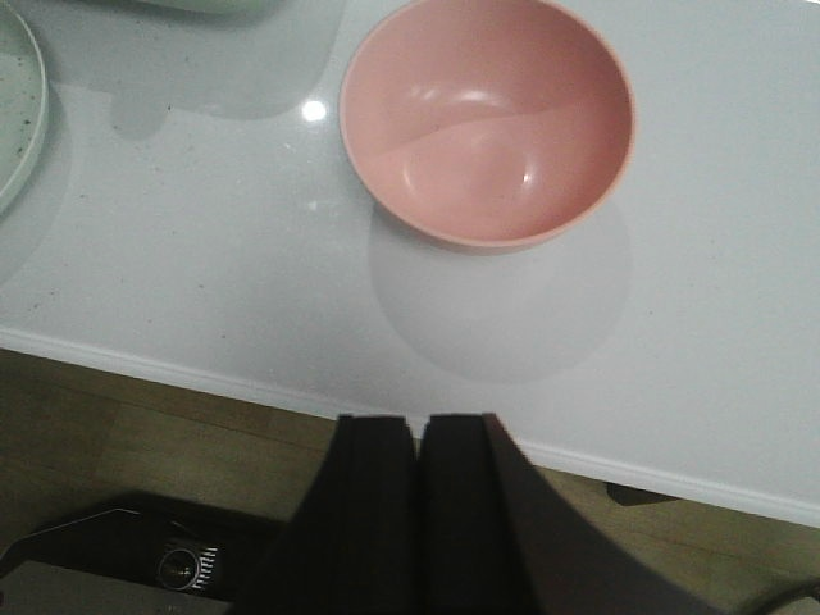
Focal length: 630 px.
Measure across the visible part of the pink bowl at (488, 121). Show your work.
True size ~ 13.5 cm
Edge pixels: (341, 123), (633, 123)
Size in the image = 633 - 341 = 292 px
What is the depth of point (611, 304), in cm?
32.6
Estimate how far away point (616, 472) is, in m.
0.300
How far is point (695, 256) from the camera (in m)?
0.335
